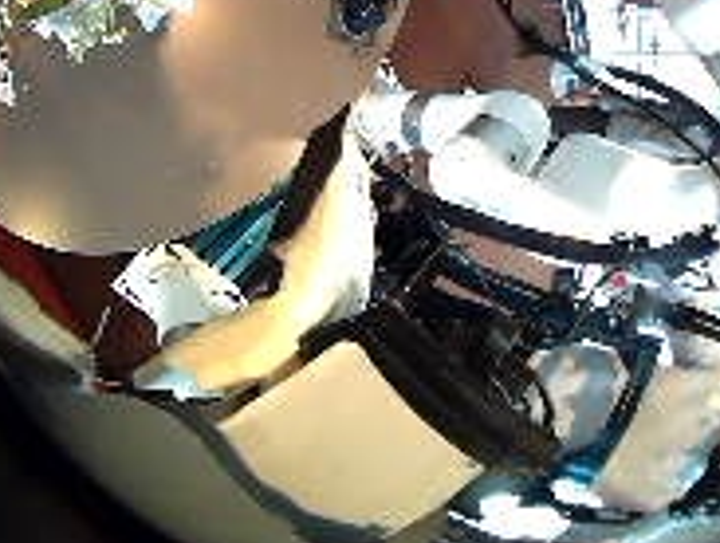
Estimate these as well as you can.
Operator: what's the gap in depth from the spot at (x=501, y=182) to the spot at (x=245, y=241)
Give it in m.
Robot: 0.266 m.
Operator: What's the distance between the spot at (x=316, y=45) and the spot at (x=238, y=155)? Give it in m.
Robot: 0.173 m.
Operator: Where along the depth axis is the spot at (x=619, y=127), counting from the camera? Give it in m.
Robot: 0.900 m.
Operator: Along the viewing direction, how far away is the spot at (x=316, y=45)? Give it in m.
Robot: 0.315 m.
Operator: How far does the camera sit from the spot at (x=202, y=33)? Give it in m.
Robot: 0.250 m.
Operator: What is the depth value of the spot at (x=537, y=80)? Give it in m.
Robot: 1.950 m.
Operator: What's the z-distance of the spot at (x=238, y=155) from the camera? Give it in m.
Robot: 0.356 m.
